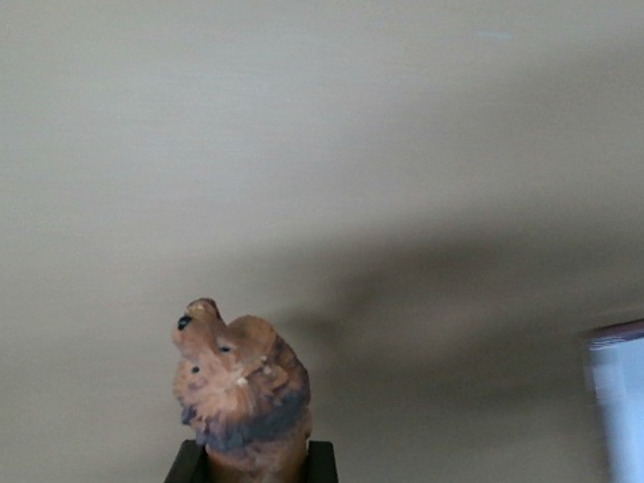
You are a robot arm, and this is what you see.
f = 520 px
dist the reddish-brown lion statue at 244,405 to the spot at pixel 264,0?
17.6 cm.

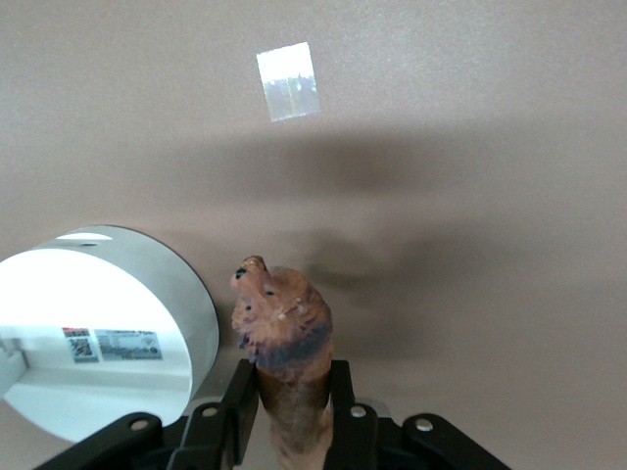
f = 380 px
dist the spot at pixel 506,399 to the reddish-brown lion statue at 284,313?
14.9 cm.

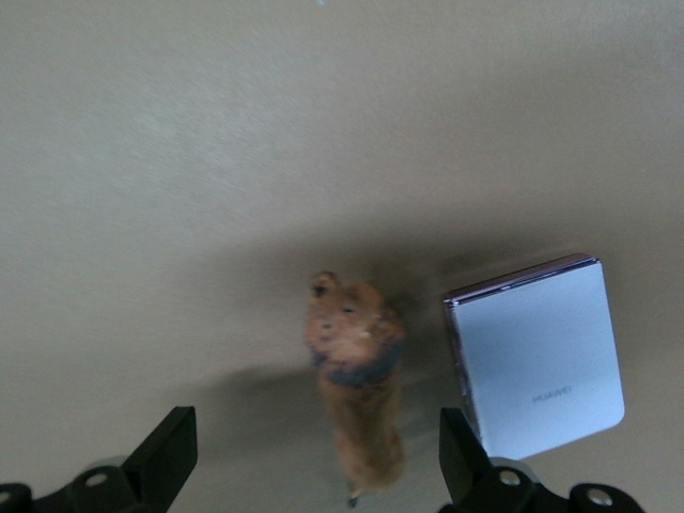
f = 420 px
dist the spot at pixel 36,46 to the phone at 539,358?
25.9 cm.

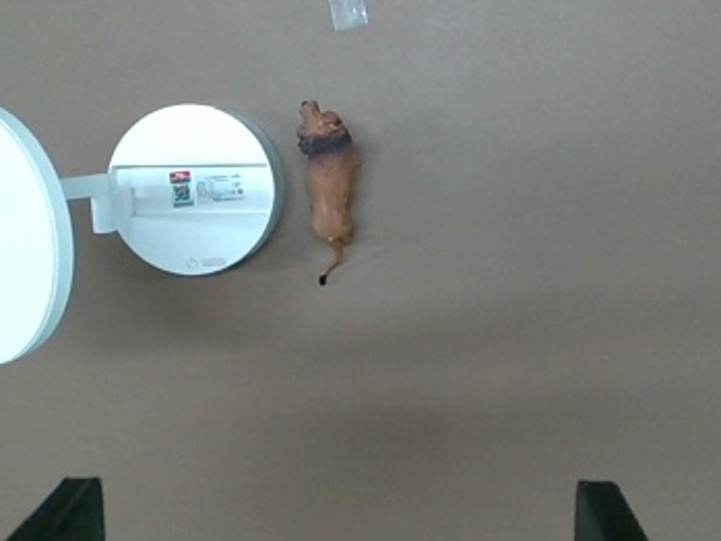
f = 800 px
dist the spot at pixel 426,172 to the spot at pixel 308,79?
10.6 cm.

